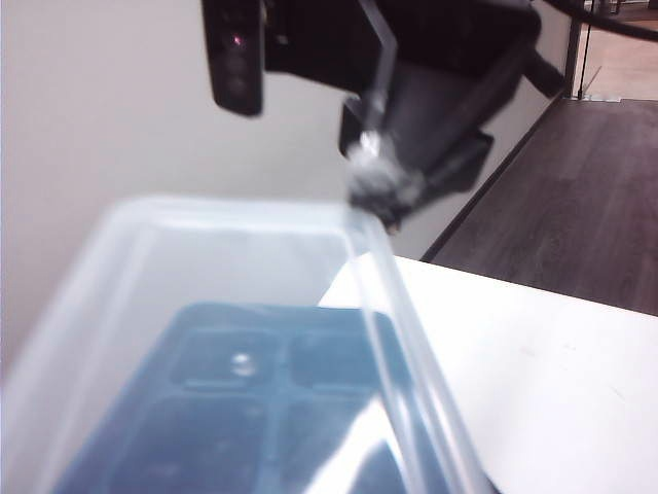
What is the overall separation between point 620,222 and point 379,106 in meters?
1.988

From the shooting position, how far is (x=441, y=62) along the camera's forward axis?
14.5cm

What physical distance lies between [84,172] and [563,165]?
223.9 centimetres

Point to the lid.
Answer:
[256, 221]

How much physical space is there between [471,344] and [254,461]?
0.430 metres

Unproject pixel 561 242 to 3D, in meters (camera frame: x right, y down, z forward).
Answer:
(0.838, -0.022, 1.753)

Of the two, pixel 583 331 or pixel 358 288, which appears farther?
pixel 583 331

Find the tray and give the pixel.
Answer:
[256,391]

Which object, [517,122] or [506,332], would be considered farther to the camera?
[517,122]

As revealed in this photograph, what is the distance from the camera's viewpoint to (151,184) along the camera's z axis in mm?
690

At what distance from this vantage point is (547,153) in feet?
8.027

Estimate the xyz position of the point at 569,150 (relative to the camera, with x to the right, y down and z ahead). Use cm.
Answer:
(119.9, -50.5, 243.2)

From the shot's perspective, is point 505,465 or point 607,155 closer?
point 505,465

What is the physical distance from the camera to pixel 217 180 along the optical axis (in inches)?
31.07

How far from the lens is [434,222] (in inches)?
71.87

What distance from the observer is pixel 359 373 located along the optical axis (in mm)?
145

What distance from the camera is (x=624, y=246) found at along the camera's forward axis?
1.678 m

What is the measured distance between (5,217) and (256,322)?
0.538 m

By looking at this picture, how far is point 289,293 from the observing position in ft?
0.509
